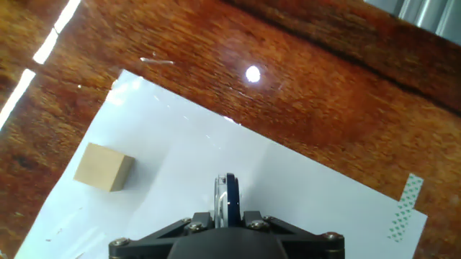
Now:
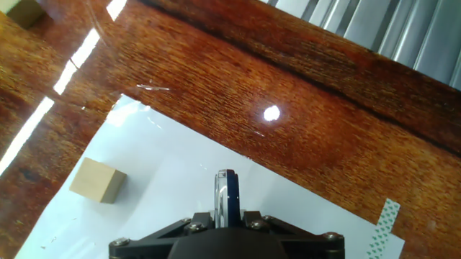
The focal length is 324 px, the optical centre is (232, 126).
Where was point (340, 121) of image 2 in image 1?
[361, 94]
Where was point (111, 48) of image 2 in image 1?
[106, 17]
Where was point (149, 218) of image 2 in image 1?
[162, 204]
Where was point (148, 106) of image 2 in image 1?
[153, 82]
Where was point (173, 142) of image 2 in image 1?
[184, 122]
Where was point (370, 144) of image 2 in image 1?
[393, 118]
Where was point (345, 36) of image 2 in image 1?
[365, 0]
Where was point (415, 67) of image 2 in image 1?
[439, 33]
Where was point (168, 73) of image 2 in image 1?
[173, 44]
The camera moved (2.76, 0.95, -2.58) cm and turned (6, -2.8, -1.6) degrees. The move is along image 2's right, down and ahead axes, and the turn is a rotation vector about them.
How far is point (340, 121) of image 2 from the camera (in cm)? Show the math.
Same point in image 1: (361, 94)
Lens distortion: small
Corrected for the turn = (361, 94) rotated by (-6, 2.8, 1.6) degrees = (380, 132)
Shift in x = 380 − 340 = 40 px
Pixels from centre = 380 − 232 = 148 px
Depth = (focal length × move right − pixels from centre × move ahead) ÷ shift = (324 × 2.76 − 148 × (-2.58)) ÷ 40 = (894.24 − (-381.84)) ÷ 40 = 1276.08 ÷ 40 = 31.9 cm
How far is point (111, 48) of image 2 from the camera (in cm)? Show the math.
Same point in image 1: (106, 17)
Lens distortion: small
Corrected for the turn = (106, 17) rotated by (-6, 2.8, 1.6) degrees = (130, 52)
Shift in x = 130 − 111 = 19 px
Pixels from centre = 130 − 232 = -102 px
Depth = (focal length × move right − pixels from centre × move ahead) ÷ shift = (324 × 2.76 − (-102) × (-2.58)) ÷ 19 = (894.24 − 263.16) ÷ 19 = 631.08 ÷ 19 = 33.2 cm
